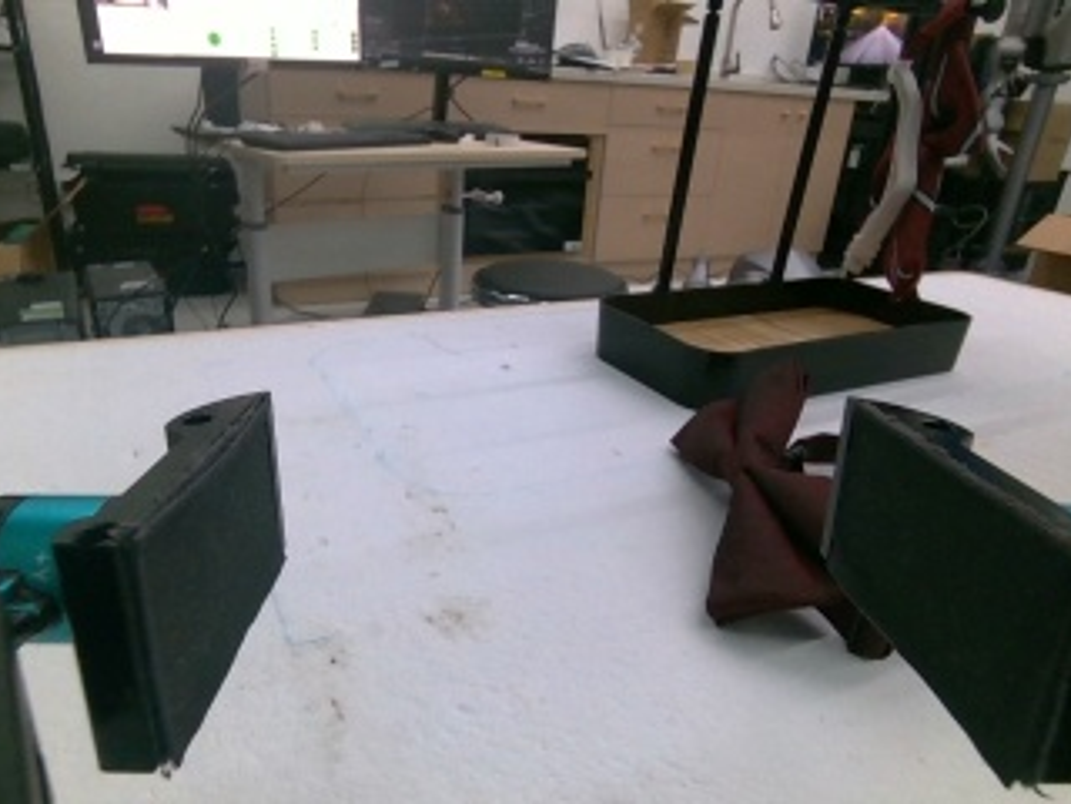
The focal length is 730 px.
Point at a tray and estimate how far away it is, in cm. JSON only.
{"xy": [744, 319], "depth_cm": 44.5}
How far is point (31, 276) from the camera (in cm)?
155.9
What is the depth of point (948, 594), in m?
0.077
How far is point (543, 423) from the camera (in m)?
0.318
